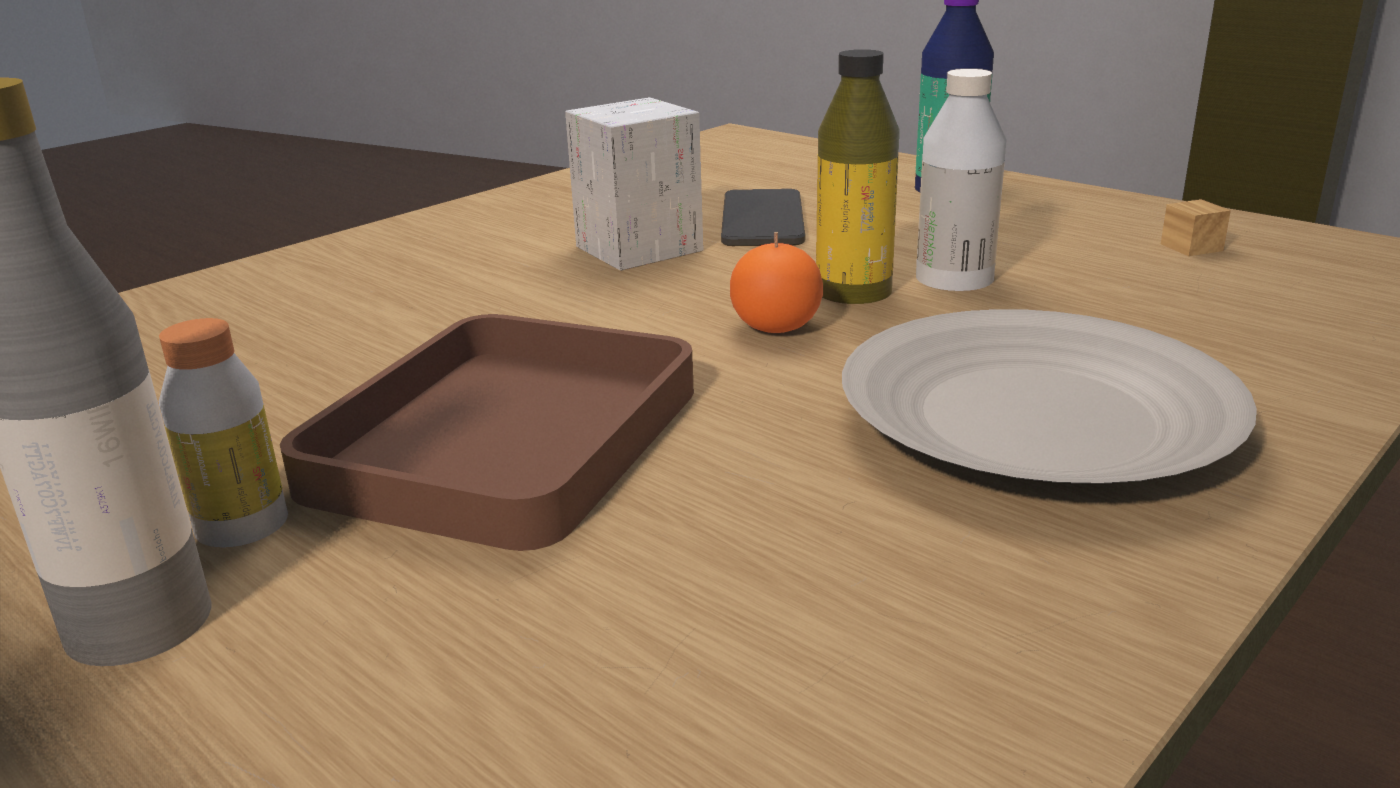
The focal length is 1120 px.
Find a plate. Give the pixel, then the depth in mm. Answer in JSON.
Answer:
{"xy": [1049, 396], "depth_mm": 656}

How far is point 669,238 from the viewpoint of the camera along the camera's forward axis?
899mm

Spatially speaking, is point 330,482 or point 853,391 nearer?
point 330,482

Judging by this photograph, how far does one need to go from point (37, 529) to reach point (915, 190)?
2.670ft

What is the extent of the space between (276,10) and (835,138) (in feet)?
13.19

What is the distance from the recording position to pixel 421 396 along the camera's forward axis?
0.68 meters

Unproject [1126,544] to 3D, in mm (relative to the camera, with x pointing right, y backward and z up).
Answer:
(199, -524, -70)

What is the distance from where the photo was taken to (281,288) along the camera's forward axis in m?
0.87

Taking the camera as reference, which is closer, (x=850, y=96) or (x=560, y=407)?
(x=560, y=407)

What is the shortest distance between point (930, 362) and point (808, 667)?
287 mm

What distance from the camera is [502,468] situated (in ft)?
1.97

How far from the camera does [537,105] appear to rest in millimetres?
3791

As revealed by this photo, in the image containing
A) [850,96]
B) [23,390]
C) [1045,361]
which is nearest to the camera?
[23,390]

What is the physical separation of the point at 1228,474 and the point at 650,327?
376mm

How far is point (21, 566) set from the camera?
0.54m

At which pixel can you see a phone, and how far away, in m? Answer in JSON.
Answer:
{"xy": [762, 217], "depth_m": 0.973}

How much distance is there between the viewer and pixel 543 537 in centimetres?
53.4

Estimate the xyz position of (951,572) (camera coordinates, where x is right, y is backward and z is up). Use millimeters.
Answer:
(114, -508, -81)

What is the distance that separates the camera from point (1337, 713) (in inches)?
53.88
